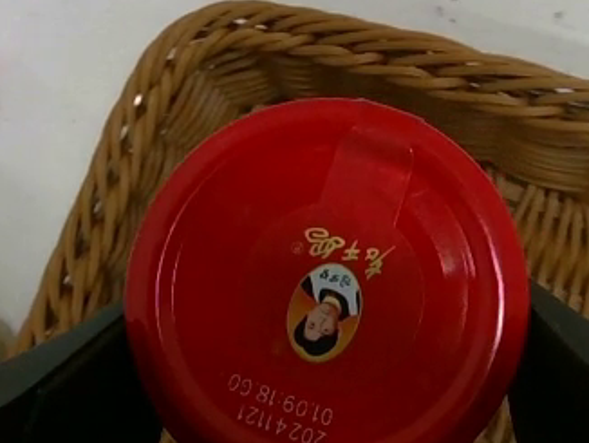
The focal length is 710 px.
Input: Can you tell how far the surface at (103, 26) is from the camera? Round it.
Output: The surface at (103, 26) sits about 12 inches away.
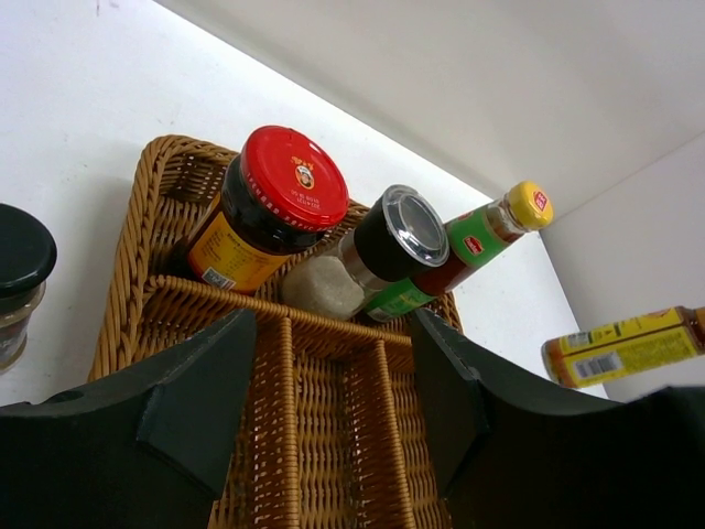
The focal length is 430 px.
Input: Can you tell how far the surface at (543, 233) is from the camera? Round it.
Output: The surface at (543, 233) sits about 37 inches away.
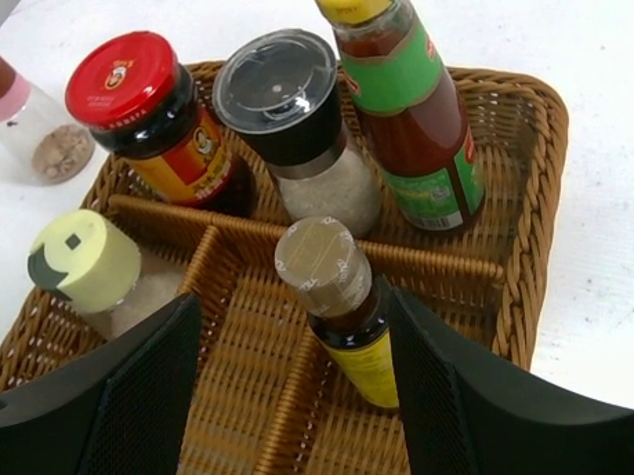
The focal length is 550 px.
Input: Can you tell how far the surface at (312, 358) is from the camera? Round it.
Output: The surface at (312, 358) sits about 11 inches away.
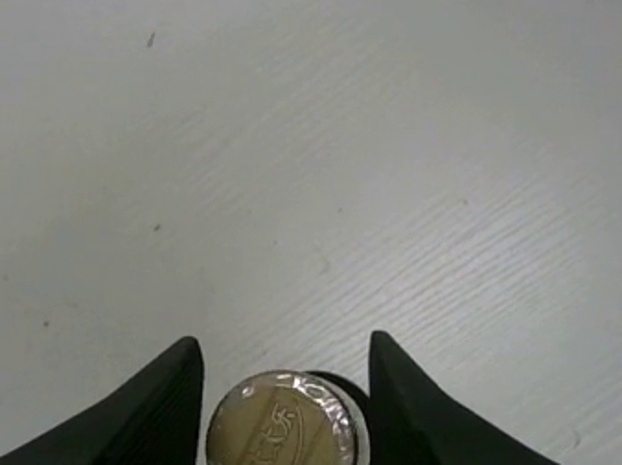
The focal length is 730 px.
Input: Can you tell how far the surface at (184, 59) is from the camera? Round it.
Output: The surface at (184, 59) sits about 13 inches away.
